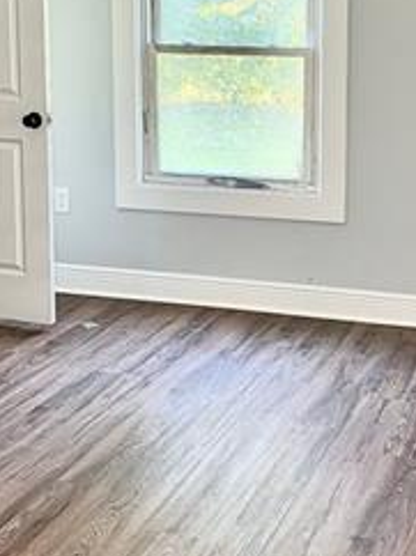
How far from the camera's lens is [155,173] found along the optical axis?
487 cm

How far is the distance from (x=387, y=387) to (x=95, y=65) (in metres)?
2.20

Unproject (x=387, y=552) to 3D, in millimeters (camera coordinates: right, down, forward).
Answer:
(493, 743, 2714)

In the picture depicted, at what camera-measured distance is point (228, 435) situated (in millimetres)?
3441

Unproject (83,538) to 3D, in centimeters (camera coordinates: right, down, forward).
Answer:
(-34, 71, 283)

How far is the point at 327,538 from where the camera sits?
2.79 metres

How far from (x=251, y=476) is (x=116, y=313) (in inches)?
71.4

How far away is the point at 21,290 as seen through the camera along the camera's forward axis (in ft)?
15.0

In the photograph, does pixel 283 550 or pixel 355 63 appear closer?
pixel 283 550

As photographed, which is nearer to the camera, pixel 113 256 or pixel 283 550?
pixel 283 550

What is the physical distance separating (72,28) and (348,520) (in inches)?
117

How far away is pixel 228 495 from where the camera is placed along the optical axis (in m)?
3.04

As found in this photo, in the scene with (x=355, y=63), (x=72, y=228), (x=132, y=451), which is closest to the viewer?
(x=132, y=451)

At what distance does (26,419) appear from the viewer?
11.9 ft

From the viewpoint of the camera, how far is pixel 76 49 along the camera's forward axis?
191 inches

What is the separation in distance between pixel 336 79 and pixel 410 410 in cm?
159

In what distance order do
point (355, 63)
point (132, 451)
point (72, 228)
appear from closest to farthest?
1. point (132, 451)
2. point (355, 63)
3. point (72, 228)

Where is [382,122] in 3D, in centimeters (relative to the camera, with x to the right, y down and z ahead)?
(80, -71, 436)

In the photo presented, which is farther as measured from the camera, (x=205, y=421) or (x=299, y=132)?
(x=299, y=132)

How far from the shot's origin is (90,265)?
512cm

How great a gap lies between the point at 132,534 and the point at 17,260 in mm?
1994

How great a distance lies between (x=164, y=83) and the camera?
4737 millimetres

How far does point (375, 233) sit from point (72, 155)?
1.62m
